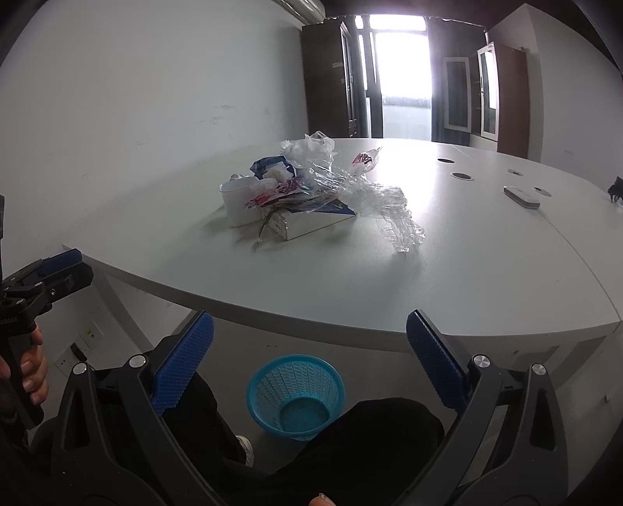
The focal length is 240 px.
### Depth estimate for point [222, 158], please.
102.6 cm

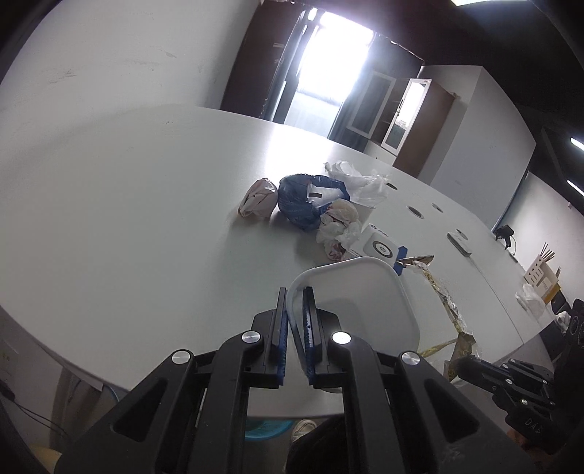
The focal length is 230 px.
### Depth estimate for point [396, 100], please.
244.5 cm

